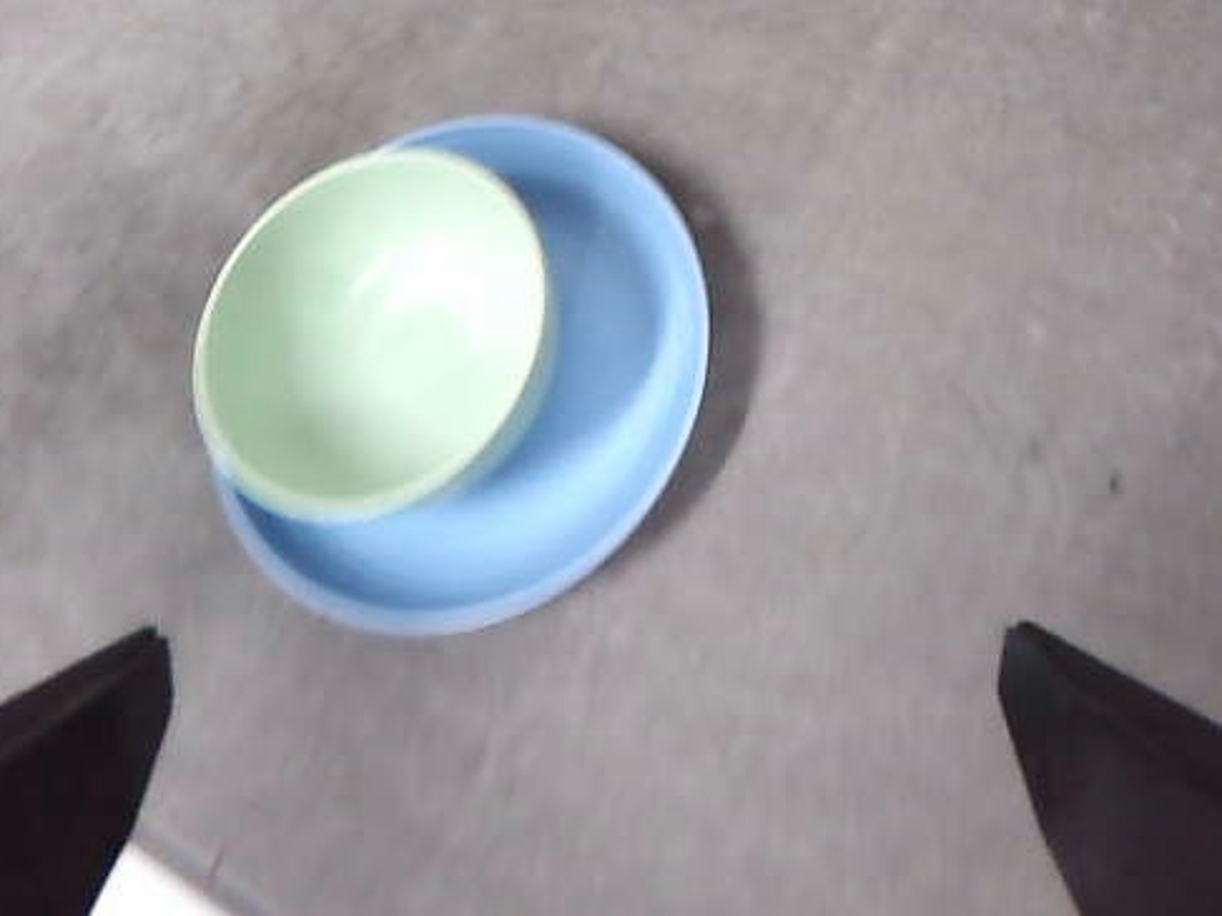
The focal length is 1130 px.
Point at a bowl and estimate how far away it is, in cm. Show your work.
Location: (372, 337)
Edges: (371, 154), (371, 515)
Span in the image = 515 − 154 = 361 px
Actual span ≈ 13.0 cm
Distance from the camera = focal length × actual span / span in the image = 1130 × 13.0 / 361 = 40.7 cm
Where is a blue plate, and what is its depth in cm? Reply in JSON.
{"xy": [472, 558], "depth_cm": 40.0}
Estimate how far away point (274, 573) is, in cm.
41.0
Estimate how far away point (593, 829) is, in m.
0.37
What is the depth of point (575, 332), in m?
0.42
